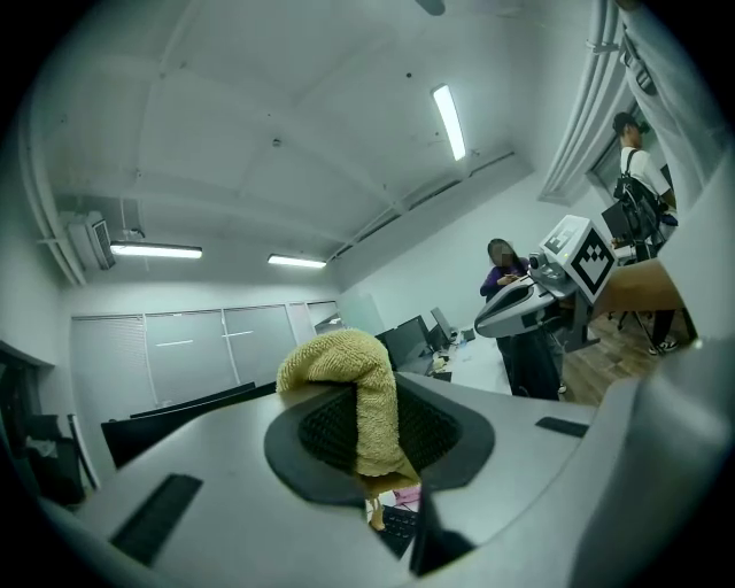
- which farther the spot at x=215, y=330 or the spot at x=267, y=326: The spot at x=267, y=326.
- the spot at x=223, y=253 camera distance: 2.6 m.
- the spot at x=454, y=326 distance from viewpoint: 3.1 m.
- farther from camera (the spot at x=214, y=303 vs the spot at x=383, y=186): The spot at x=383, y=186.
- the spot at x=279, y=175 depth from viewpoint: 2.0 m.
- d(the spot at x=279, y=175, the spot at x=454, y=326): 3.9 m.
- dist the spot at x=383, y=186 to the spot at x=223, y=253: 3.1 m.
